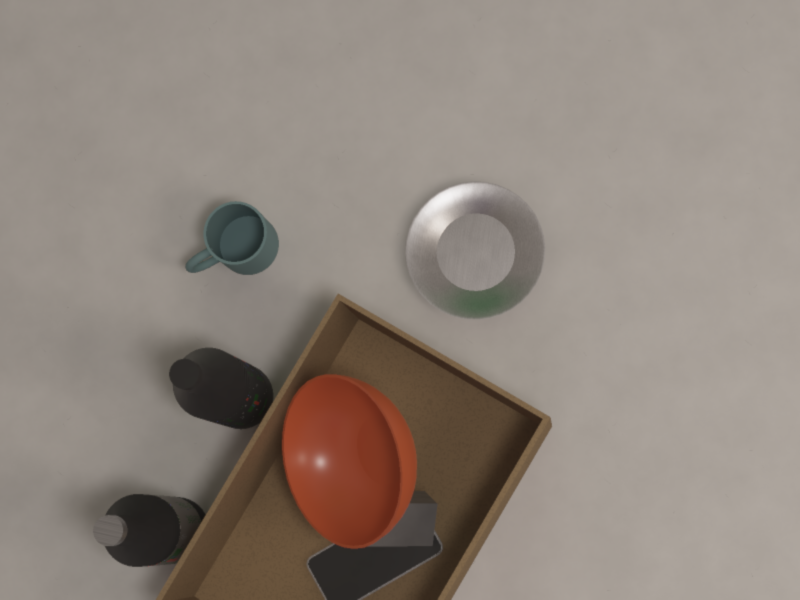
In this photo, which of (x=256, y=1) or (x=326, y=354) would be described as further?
(x=256, y=1)

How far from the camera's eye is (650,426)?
1961 mm

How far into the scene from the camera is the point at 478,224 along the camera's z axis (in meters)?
2.006

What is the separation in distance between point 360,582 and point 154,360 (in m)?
0.353

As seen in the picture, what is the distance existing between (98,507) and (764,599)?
2.506 feet

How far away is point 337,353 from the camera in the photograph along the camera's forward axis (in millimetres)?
1998

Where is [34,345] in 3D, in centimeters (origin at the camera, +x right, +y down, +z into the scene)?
(-43.0, 5.4, 204.3)

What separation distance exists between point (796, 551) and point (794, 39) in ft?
1.919

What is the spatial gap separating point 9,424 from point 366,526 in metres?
0.471

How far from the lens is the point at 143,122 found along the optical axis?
6.777ft

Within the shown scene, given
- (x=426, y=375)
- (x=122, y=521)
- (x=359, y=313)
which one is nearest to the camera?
(x=122, y=521)

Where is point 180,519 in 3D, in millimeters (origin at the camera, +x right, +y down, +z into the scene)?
(-235, 235, 1855)

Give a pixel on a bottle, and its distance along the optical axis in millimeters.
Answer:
[148,529], 1775 millimeters

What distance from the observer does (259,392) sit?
6.291 ft

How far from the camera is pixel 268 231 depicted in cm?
196.1

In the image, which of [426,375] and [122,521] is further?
[426,375]

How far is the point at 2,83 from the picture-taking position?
2.089 metres

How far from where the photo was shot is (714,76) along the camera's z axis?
2006mm
